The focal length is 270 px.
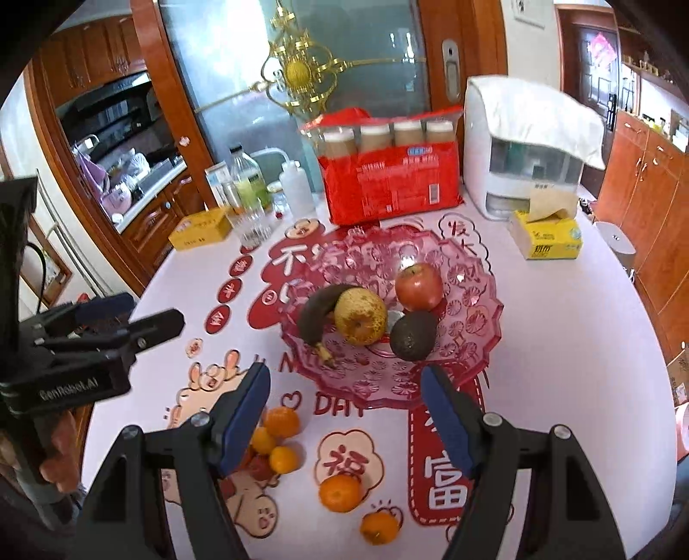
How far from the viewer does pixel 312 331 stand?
310mm

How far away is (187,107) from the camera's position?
0.468 meters

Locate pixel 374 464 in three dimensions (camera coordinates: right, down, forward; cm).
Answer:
(3.3, 19.0, 25.3)

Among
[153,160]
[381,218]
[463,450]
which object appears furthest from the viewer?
[153,160]

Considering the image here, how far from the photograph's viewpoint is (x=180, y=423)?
312 millimetres

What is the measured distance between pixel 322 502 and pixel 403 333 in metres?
0.212

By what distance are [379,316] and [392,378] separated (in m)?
0.075

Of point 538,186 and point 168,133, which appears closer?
point 538,186

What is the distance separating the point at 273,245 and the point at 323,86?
0.396 meters

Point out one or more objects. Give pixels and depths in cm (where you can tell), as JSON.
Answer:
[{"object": "pink glass fruit bowl", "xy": [473, 327]}, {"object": "dark banana", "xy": [316, 308], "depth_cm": 32.8}, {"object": "red apple", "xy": [419, 286], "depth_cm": 33.0}, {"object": "yellow pear", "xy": [360, 316], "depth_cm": 30.9}, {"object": "avocado", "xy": [413, 336], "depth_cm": 29.2}]

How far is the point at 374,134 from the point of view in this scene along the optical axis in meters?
0.413

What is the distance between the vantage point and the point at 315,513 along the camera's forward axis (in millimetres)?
222

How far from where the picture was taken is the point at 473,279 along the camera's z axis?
0.326 metres

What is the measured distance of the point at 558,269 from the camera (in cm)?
37.0

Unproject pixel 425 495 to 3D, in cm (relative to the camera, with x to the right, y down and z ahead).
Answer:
(8.8, 21.8, 21.8)

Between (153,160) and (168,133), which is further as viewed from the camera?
(168,133)

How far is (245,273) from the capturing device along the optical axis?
50.0 centimetres

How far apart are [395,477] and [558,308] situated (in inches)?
13.85
